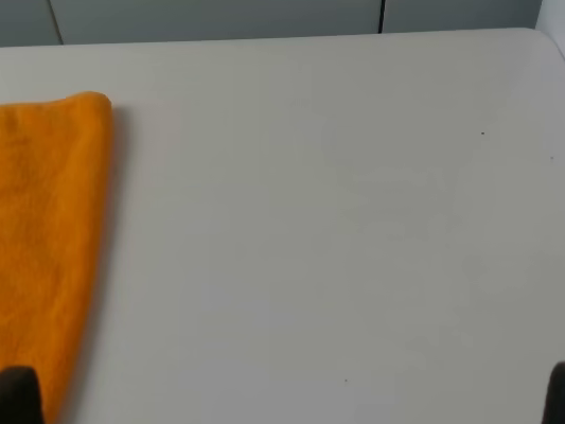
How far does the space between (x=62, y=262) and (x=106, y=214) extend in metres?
0.053

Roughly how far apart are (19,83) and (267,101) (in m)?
0.232

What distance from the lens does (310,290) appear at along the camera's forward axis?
448 mm

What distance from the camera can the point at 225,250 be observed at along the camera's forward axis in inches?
18.50

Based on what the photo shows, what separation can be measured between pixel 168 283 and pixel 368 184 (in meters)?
0.178

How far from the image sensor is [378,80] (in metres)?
0.608

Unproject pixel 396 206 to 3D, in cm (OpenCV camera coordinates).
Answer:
(8.9, -0.5, 50.3)

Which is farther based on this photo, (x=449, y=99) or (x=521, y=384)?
(x=449, y=99)

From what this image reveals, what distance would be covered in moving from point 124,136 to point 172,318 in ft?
0.627

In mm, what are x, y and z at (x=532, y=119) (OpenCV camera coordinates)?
(218, -81, 574)

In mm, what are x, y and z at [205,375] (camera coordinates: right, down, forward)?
(-49, 103, 404)

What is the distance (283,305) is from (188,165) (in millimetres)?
155

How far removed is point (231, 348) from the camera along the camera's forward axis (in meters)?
0.417

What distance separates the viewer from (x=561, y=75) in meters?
0.617

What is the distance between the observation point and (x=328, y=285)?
1.481 ft

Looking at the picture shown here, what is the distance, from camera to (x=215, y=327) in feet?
1.403

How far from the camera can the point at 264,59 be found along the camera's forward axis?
628mm

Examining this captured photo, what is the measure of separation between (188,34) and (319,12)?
15.3 cm

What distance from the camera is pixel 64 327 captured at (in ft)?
1.374

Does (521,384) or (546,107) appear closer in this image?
(521,384)
